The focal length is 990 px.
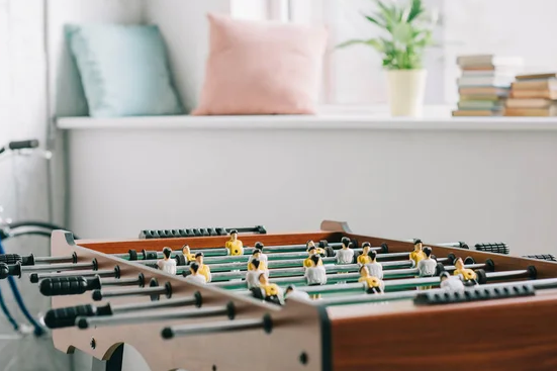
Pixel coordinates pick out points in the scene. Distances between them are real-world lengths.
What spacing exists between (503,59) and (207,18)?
1278 mm

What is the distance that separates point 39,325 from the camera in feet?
12.7

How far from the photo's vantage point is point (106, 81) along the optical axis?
13.1ft

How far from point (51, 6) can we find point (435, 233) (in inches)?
79.2

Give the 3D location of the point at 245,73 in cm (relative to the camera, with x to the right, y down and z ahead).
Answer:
(-12, -41, 364)

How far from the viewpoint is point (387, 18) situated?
334 cm

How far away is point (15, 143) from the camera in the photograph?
3.43 m

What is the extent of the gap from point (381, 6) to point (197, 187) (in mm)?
902

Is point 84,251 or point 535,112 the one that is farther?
point 535,112

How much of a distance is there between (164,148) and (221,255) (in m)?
1.64

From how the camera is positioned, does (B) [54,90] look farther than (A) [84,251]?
Yes

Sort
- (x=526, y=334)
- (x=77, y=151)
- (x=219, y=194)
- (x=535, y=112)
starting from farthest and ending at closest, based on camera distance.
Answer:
(x=77, y=151) > (x=219, y=194) > (x=535, y=112) > (x=526, y=334)

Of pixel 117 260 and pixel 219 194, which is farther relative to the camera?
pixel 219 194

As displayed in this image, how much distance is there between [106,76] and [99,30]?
0.20m

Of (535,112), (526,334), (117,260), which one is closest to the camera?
(526,334)

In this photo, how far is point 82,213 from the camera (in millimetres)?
4089

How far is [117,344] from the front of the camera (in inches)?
70.1

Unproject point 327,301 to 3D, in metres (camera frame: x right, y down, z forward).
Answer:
(0.07, 0.16, 1.34)

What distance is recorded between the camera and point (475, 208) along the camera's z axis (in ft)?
8.77

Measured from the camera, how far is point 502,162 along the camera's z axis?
2619 mm

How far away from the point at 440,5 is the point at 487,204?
3.67ft

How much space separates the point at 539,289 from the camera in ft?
4.84

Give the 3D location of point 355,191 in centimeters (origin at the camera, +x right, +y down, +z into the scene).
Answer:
(23, 2, 298)
